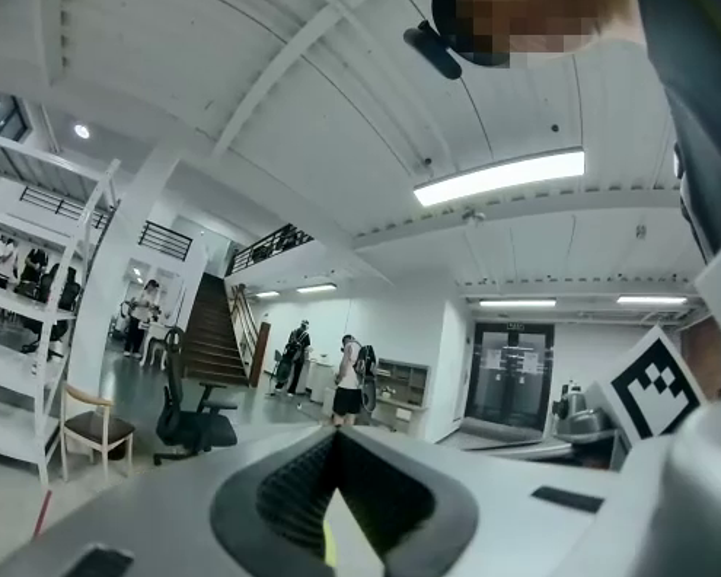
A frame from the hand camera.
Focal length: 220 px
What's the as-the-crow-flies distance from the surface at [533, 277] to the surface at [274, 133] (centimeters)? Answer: approx. 378.7 centimeters
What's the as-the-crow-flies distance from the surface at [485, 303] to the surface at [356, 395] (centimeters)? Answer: approx. 238.9 centimeters
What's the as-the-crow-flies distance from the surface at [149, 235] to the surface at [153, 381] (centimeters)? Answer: approx. 443.9 centimeters
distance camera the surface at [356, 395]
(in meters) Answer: approx. 2.600 meters
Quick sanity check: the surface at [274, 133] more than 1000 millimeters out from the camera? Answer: yes
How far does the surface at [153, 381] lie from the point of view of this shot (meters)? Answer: approx. 1.994 meters
